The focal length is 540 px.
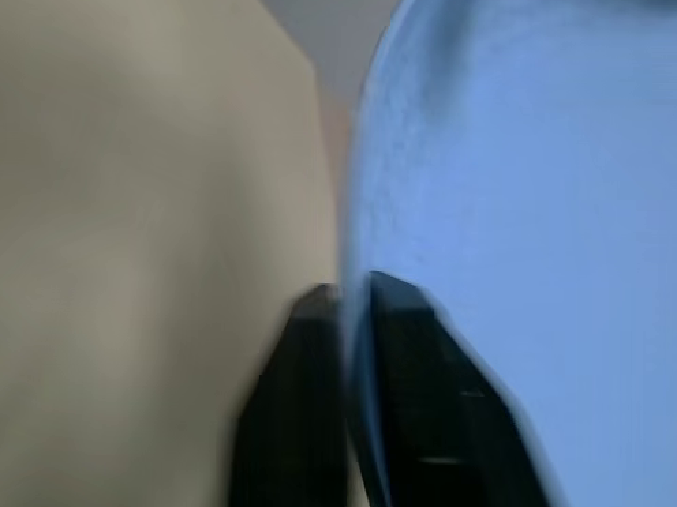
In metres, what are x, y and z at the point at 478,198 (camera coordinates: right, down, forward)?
(0.030, -0.012, 0.121)

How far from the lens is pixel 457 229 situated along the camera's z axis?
11.8 cm

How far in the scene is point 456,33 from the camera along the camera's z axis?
111 millimetres

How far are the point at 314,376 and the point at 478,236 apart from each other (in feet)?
0.21

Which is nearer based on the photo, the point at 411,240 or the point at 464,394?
the point at 464,394

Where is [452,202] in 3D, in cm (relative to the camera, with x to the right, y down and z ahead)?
(2.4, -1.1, 11.8)

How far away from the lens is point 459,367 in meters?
0.07

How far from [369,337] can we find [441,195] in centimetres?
4.8

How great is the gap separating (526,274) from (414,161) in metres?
0.04

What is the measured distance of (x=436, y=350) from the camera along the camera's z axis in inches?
2.84

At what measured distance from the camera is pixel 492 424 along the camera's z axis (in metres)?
0.07

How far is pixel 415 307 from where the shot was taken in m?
0.08

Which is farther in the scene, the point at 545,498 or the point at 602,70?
the point at 602,70

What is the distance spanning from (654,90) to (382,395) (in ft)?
0.41

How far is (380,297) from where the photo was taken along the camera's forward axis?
80 mm

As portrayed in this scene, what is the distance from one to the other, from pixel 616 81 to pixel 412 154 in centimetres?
6.8

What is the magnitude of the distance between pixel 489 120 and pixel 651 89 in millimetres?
56

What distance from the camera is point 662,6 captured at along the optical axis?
0.14m

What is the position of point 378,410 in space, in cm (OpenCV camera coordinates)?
(0.5, 2.1, 7.1)

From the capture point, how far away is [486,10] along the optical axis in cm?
11.6

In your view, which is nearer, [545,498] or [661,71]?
[545,498]
